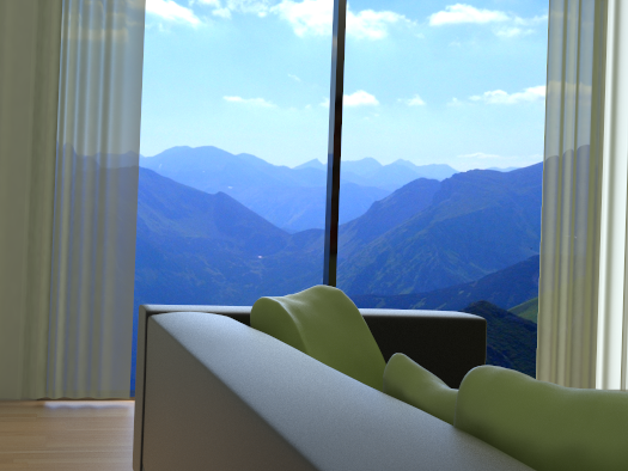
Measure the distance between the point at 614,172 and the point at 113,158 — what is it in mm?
2655

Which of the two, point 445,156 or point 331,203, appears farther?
point 445,156

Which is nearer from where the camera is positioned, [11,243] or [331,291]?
[331,291]

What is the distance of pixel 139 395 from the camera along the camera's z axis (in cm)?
300

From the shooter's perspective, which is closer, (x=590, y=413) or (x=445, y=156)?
(x=590, y=413)

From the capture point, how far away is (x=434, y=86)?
1173cm

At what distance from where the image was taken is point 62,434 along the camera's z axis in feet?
14.1

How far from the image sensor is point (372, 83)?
11.8m

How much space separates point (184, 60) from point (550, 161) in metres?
6.57

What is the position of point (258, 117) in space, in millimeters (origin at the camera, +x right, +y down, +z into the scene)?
(-605, -1297, 11646)

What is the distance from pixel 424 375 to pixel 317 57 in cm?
1031

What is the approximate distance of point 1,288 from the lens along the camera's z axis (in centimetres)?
492

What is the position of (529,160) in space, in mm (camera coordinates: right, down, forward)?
(2346, -815, 11533)

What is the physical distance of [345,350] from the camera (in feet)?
9.26

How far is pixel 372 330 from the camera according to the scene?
10.0 feet

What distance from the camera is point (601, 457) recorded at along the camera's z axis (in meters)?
1.12

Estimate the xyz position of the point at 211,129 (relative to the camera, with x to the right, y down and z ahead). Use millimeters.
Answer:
(-1119, -1152, 11522)

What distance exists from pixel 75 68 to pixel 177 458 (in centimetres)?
321

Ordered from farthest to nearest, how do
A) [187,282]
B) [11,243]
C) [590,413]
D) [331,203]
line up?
[187,282] > [331,203] > [11,243] > [590,413]

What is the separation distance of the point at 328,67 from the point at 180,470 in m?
9.90

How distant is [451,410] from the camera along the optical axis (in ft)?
5.06

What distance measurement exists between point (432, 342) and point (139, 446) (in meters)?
0.89

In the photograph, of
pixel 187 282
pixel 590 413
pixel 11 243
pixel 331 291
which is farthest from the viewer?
pixel 187 282
